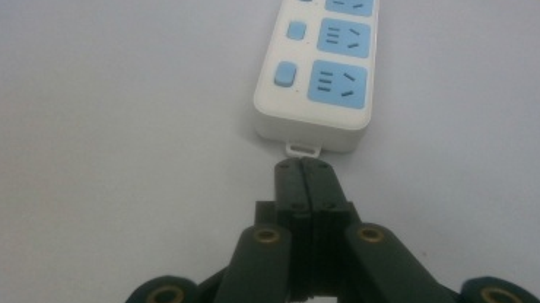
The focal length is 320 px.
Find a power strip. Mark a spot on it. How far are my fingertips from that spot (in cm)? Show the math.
Where the fingertips would meet: pixel (297, 180), depth ≈ 11.2 cm
Power strip: pixel (314, 89), depth ≈ 19.3 cm
Forward = object depth - fingertip depth = 19.3 - 11.2 = 8.1 cm
Right of the fingertips ≈ 1.7 cm
Down from the fingertips ≈ -5.0 cm
Total distance = sqrt(forward^2 + right^2 + down^2) = sqrt(8.1^2 + 1.7^2 + (-5.0)^2) = 9.7 cm
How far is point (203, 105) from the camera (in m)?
0.222
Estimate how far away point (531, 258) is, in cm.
17.9
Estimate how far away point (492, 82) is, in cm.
24.1
